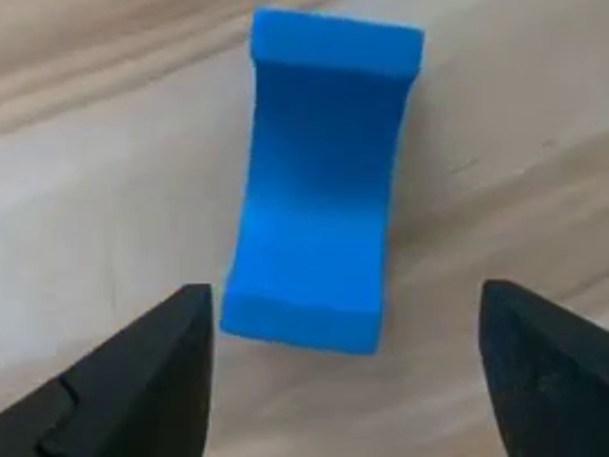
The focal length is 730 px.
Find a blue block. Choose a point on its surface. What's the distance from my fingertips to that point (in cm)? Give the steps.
Where the fingertips would meet: pixel (354, 311), depth ≈ 10.9 cm
Blue block: pixel (322, 181), depth ≈ 14.4 cm
Ahead = object depth - fingertip depth = 14.4 - 10.9 = 3.5 cm
Right of the fingertips ≈ -0.3 cm
Down from the fingertips ≈ -2.0 cm
Distance = √(ahead² + right² + down²) = √(3.5² + (-0.3)² + (-2.0)²) = 4.0 cm
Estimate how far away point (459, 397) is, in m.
0.169
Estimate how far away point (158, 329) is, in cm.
8.9
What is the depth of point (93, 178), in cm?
16.7
